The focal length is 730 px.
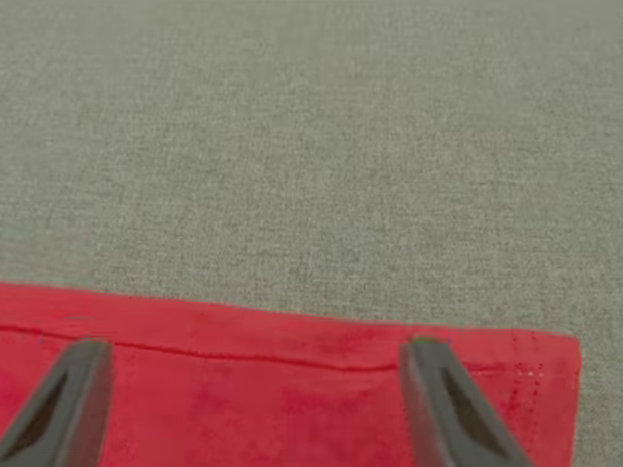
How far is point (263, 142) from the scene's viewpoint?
27.2 cm

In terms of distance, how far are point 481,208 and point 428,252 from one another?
0.027m

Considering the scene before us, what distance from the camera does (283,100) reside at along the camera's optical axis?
0.956 feet

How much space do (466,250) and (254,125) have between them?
94 mm

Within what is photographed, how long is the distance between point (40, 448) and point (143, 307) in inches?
5.16

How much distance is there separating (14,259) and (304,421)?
0.362ft

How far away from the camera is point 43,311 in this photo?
0.690 ft

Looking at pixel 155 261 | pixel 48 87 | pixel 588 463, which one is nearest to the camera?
pixel 588 463

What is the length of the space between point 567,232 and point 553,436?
77 millimetres

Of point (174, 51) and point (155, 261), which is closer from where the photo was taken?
point (155, 261)

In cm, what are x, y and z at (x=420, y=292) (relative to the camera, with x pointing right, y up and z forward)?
(3.3, -1.8, 22.3)

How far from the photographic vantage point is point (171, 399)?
7.65 inches

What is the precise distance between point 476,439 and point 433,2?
0.965 feet

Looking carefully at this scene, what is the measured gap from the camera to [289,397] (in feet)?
0.640

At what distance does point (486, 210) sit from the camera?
247 mm

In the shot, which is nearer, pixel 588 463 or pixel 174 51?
pixel 588 463

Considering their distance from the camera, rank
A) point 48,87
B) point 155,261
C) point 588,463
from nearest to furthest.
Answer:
point 588,463, point 155,261, point 48,87

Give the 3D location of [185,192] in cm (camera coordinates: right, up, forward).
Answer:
(-4.4, 1.4, 25.3)

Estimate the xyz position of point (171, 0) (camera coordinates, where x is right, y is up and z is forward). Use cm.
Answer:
(-6.8, 11.2, 36.0)

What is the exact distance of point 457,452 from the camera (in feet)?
0.282

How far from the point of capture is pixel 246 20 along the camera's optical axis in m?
0.339

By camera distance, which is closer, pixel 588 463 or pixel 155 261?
pixel 588 463

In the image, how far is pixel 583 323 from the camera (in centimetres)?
21.7
